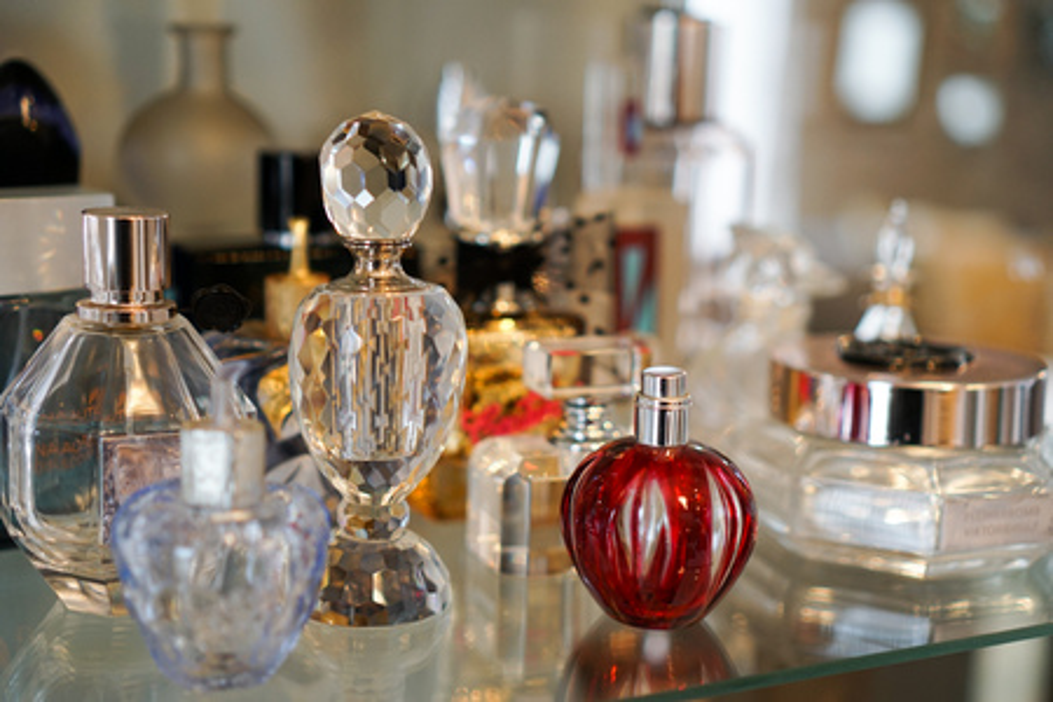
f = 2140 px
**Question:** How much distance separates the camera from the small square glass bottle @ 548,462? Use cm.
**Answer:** 69.5 centimeters.

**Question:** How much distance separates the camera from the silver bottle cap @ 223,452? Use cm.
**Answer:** 57.1 centimeters.

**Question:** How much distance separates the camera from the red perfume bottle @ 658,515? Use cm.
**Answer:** 62.8 centimeters.

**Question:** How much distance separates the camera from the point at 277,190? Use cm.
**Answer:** 78.2 centimeters.

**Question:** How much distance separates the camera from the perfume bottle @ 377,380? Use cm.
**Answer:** 62.8 centimeters.

